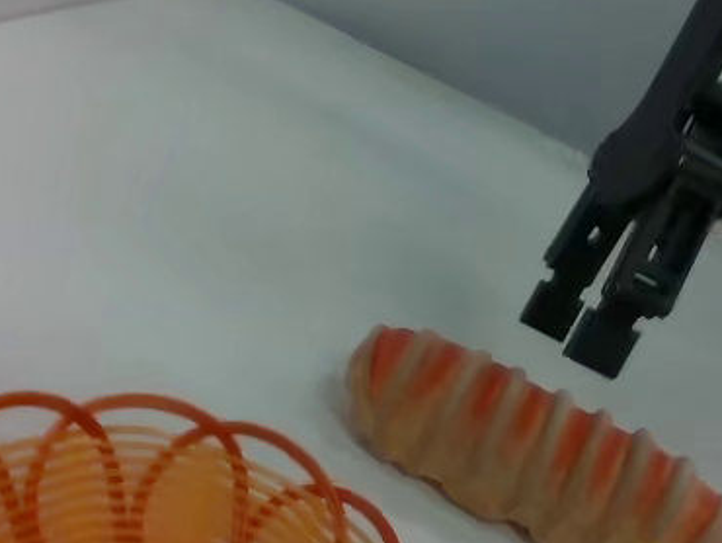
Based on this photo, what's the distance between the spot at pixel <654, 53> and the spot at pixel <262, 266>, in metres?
0.423 meters
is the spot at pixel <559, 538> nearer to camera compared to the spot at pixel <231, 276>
yes
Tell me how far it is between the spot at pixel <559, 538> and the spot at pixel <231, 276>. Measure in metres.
0.167 meters
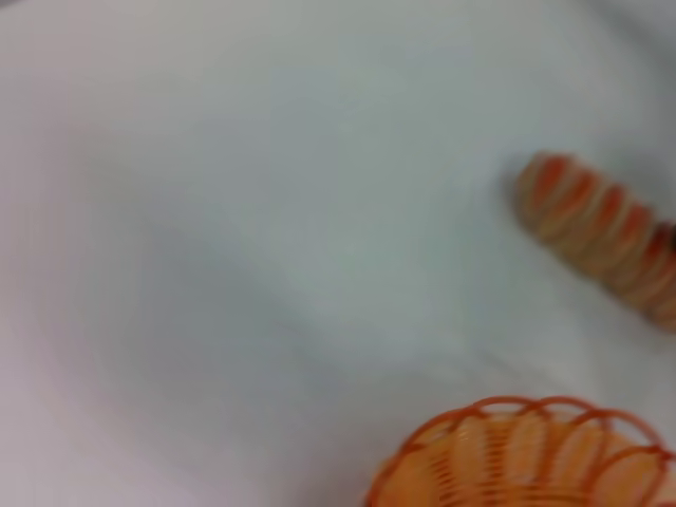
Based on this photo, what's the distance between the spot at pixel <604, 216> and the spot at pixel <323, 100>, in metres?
0.174 meters
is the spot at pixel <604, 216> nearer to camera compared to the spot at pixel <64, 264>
no
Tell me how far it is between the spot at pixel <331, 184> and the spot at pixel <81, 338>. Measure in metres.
0.152 meters
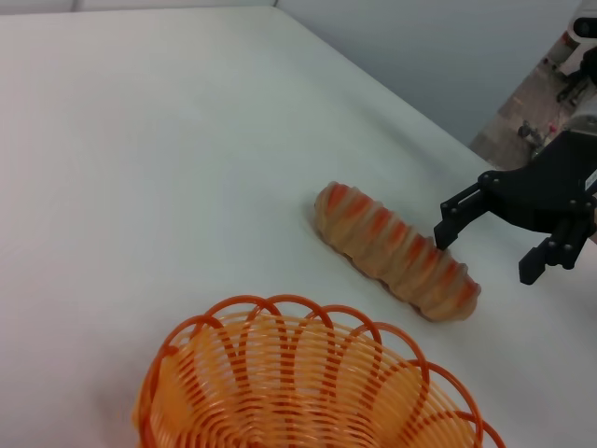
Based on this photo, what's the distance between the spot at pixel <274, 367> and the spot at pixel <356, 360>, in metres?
0.043 meters
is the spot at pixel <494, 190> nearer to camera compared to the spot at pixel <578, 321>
yes
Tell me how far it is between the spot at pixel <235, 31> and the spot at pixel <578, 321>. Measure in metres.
0.472 meters
